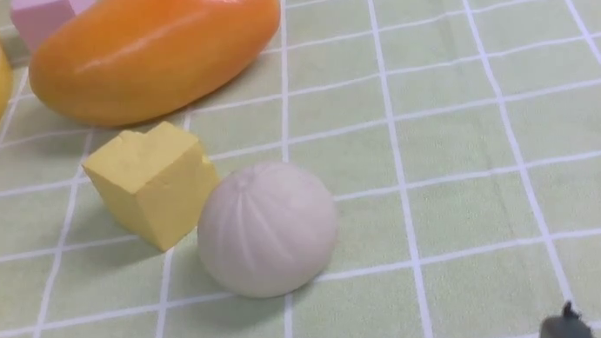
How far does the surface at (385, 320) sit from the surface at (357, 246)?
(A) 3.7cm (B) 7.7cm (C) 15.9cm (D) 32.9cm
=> A
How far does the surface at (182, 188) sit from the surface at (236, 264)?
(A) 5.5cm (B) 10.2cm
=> A
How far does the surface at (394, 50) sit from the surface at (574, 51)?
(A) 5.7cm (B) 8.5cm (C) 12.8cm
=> B
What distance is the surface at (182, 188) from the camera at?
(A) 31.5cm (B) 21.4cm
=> A
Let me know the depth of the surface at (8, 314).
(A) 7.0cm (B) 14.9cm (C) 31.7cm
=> C
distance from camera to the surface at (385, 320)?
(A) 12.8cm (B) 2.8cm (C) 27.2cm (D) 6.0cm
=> C
